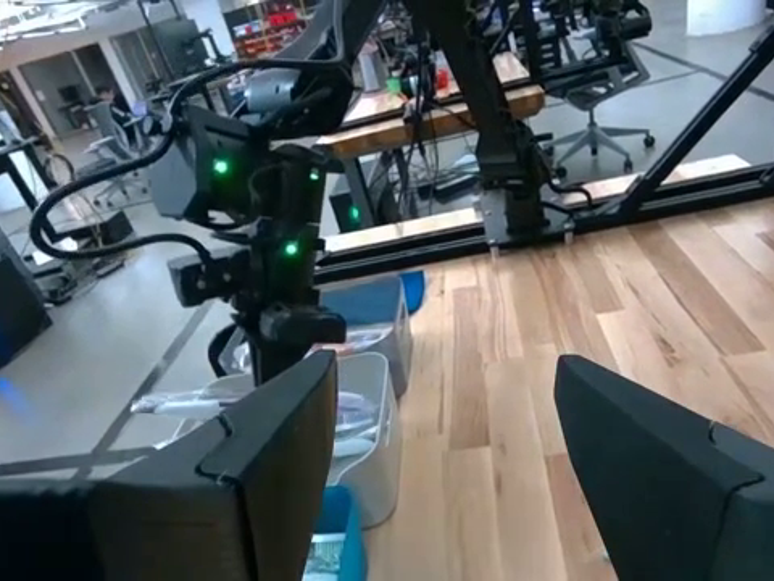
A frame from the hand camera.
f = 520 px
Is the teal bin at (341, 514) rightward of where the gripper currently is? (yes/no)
No.
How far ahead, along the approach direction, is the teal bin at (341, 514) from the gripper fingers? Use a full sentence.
Projected onto the approach axis, the distance from the fingertips to the teal bin at (341, 514) comes to 21.3 centimetres.
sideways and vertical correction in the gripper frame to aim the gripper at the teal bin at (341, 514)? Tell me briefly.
Go 5.8 centimetres left and 23.1 centimetres down.
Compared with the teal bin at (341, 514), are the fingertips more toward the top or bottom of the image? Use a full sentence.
The fingertips are closer to the top edge than the teal bin at (341, 514).
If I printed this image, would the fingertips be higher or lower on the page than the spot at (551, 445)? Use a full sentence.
The fingertips are higher in the image.
